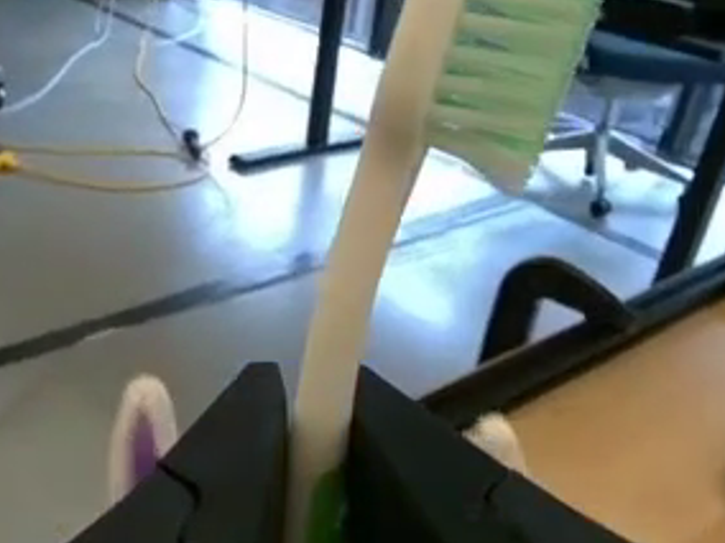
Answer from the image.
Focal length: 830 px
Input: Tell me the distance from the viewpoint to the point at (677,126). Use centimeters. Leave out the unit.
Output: 352.2
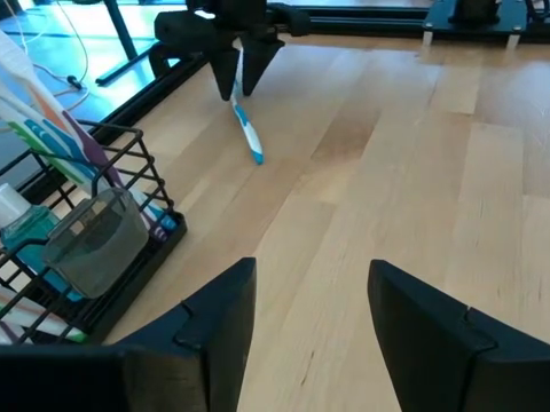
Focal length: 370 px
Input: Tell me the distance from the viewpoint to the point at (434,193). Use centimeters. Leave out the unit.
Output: 32.0
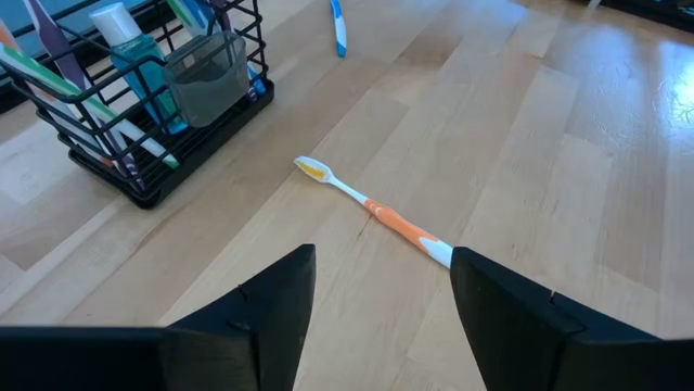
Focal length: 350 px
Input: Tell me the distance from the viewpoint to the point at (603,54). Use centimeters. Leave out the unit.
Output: 42.9
